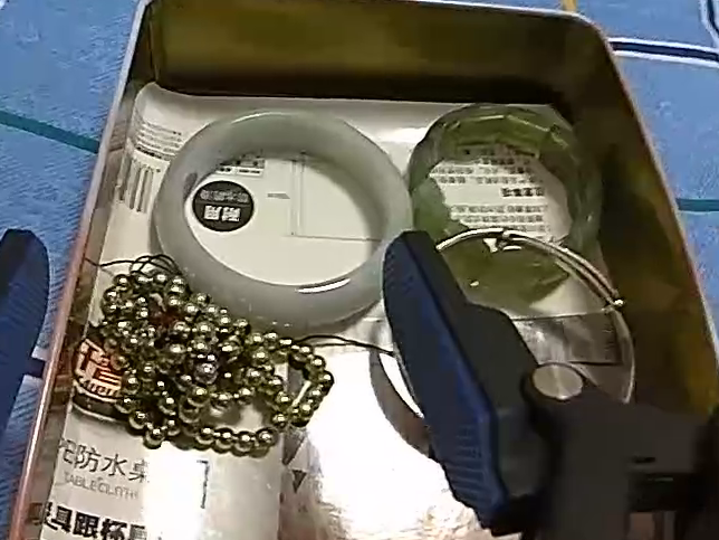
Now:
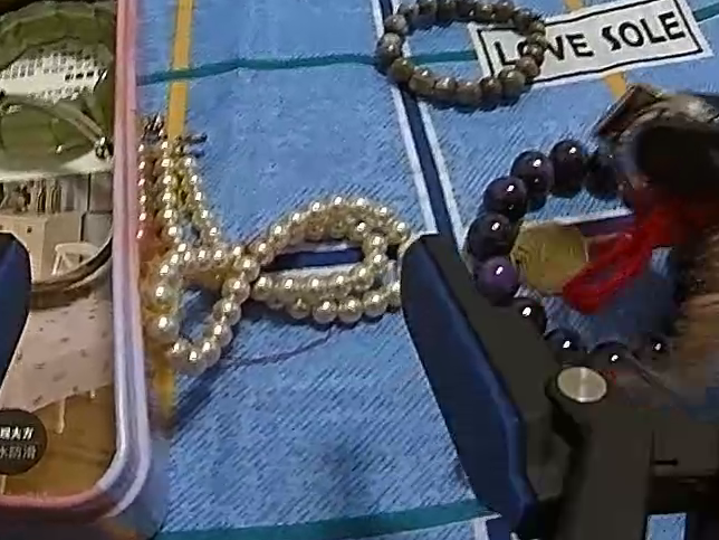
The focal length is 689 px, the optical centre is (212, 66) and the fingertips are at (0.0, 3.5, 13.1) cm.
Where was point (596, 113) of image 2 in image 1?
out of view
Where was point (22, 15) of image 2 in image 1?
[470, 113]
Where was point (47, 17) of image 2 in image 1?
[492, 119]
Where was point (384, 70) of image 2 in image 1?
out of view
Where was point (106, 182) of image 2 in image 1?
[579, 331]
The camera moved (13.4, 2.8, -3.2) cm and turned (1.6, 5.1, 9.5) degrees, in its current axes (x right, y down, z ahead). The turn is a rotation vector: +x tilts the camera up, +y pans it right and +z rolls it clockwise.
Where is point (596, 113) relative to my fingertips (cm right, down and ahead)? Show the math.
In image 1: out of view, so can't triangulate
Estimated depth ≈ 21.0 cm
Right of the camera ≈ 13.2 cm
Down from the camera ≈ 1.6 cm
Offset = (right, down, depth) − fingertips = (13.2, 1.6, 21.0) − (0.0, 3.5, 13.1) = (13.2, -1.9, 7.9) cm
Between the fingers? no
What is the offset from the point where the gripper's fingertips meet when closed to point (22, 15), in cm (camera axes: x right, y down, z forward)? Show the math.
In image 1: (470, 113)
Lens distortion: small
Corrected for the turn = (470, 113) rotated by (-1.6, -5.1, -9.5) degrees = (408, 94)
Parallax in x = 408 − 22 = 386 px
Pixels from centre = 408 − 212 = 196 px
Depth = (focal length × move right − pixels from centre × move ahead) / parallax = (689 × 13.4 − 196 × (-3.2)) / 386 = (9232.6 − (-627.2)) / 386 = 9859.8 / 386 = 25.5 cm
Right of the camera ≈ -7.2 cm
Down from the camera ≈ -2.0 cm
Offset = (right, down, depth) − fingertips = (-7.2, -2.0, 25.5) − (0.0, 3.5, 13.1) = (-7.2, -5.5, 12.4) cm
Between the fingers? no
